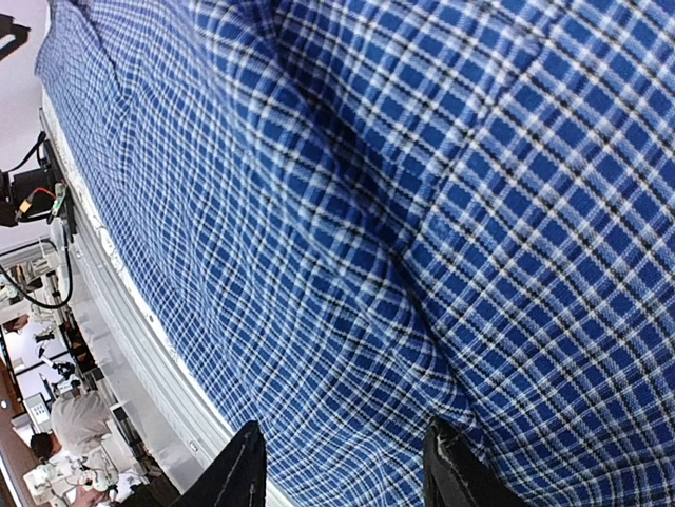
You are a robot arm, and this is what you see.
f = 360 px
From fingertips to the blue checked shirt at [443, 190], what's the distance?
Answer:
0.071 metres
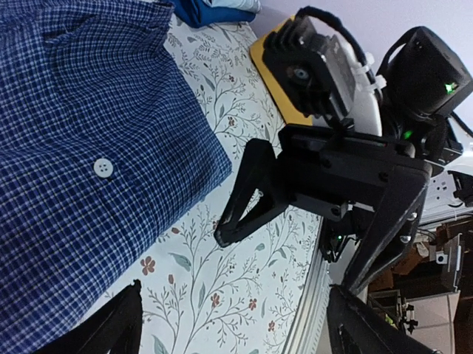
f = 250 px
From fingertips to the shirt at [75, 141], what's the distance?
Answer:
0.137 metres
